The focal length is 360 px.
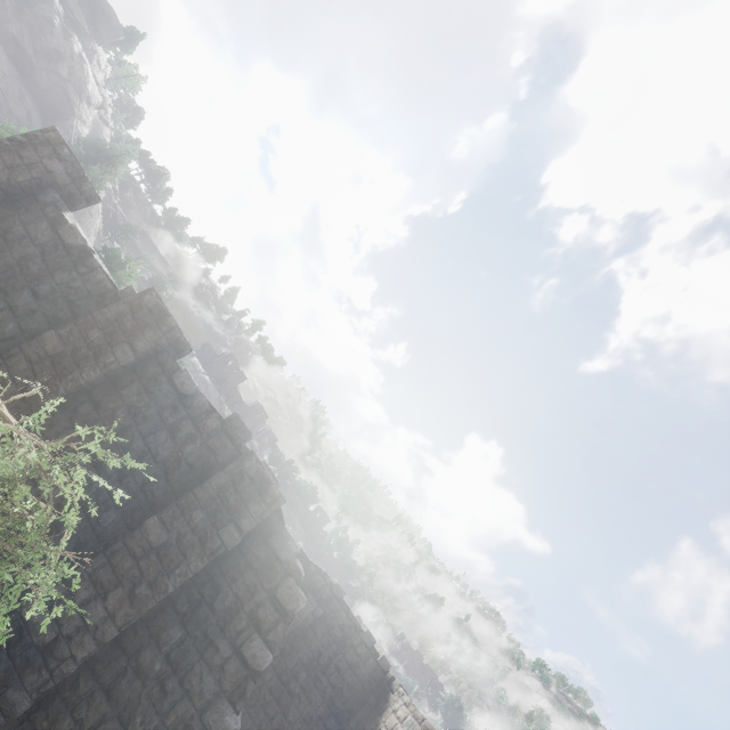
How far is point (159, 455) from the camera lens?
747 centimetres

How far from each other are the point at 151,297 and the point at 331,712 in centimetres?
1690

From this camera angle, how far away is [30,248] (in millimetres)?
8164

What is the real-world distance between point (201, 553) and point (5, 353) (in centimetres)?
540

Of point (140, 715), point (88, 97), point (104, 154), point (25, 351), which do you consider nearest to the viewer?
point (140, 715)

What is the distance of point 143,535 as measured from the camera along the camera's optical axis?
666cm

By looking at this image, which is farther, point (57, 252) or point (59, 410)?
point (57, 252)

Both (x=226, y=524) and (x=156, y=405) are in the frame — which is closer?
(x=226, y=524)

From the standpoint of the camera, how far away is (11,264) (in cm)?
796

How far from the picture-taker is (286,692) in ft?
47.0

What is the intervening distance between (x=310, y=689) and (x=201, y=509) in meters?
12.7

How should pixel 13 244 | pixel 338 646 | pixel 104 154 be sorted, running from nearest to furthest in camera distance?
pixel 13 244
pixel 338 646
pixel 104 154

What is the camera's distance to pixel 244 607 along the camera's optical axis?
23.1ft

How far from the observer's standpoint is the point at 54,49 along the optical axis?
141 feet

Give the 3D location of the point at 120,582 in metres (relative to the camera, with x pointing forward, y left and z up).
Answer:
(6.38, 4.27, -3.80)

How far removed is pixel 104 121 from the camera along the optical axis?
58.3 m

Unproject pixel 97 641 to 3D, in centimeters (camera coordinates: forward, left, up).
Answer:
(607, 445, -460)

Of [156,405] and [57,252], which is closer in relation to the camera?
[156,405]

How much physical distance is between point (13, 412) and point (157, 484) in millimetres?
2863

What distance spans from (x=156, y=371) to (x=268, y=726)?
1481 centimetres

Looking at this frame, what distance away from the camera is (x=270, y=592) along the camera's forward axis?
7.23m

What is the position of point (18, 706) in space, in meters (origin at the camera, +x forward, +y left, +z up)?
(5.59, 5.30, -5.23)

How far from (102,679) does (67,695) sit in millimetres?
496
